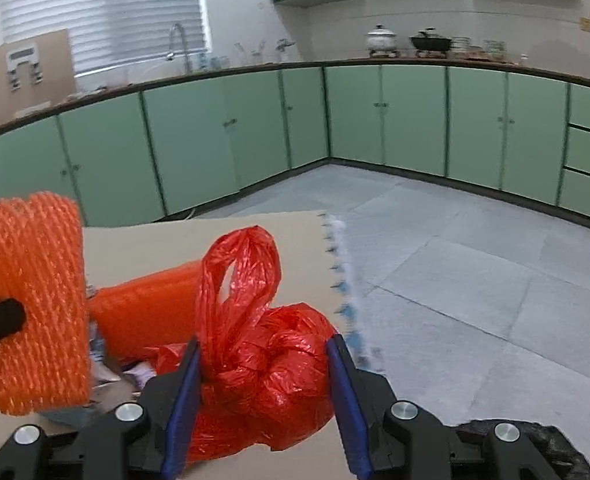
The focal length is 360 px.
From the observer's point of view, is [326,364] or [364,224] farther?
[364,224]

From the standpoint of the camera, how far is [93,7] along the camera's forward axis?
159.6 centimetres

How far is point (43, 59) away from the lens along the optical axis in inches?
49.90

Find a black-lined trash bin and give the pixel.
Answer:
(555, 449)

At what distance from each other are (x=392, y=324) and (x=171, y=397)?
3.415 feet

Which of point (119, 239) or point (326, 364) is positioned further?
point (119, 239)

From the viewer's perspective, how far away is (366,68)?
214.2cm

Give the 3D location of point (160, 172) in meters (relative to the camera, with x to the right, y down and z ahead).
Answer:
(-0.693, -0.358, 1.730)

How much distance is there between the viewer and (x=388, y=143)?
2.282 m

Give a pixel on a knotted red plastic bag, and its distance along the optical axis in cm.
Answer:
[260, 357], 10.7 cm

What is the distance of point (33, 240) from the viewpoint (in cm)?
14.2

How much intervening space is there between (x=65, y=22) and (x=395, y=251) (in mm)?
2235

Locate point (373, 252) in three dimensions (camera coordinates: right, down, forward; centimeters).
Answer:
(32.5, 5.0, 144.5)

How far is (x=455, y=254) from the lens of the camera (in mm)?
1367

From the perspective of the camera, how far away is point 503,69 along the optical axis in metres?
1.532

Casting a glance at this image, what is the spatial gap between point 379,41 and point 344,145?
2.703 feet

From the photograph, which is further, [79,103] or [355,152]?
[355,152]

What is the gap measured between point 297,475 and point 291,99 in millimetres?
2336

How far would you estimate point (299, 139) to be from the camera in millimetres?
2404
